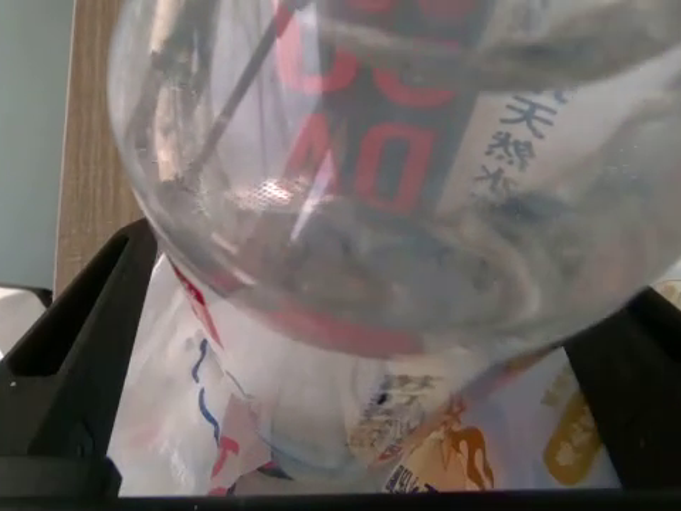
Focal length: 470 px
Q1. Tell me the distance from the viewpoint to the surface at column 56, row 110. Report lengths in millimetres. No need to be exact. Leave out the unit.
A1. 911

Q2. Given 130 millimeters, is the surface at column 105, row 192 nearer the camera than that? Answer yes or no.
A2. No.

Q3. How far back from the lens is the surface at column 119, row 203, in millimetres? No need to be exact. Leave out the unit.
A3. 215

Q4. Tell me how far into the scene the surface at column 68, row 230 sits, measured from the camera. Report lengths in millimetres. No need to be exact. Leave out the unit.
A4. 212

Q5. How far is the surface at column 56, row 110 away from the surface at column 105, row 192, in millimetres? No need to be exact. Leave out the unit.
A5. 886

